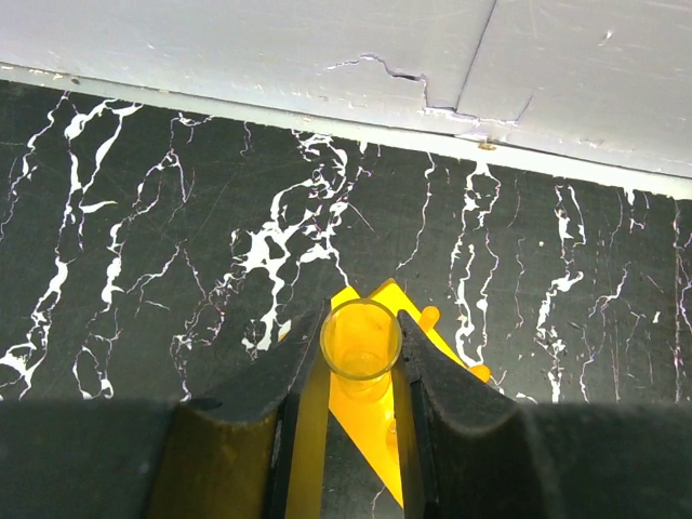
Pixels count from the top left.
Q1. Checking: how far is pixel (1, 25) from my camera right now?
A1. 33.1 cm

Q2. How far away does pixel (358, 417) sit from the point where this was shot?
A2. 18.6 cm

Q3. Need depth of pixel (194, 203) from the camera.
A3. 31.5 cm

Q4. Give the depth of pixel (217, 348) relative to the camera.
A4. 28.6 cm

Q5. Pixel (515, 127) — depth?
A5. 32.5 cm

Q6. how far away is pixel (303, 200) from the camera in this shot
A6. 31.6 cm

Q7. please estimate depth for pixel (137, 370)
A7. 28.3 cm

